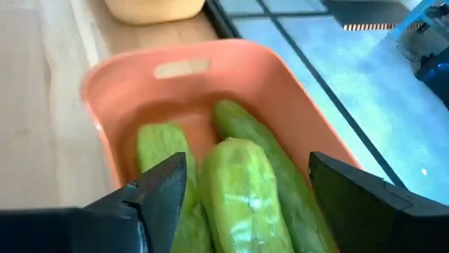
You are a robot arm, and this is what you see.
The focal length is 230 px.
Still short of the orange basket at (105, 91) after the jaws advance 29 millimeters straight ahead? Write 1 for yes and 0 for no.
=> 1
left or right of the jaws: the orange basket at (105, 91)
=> left
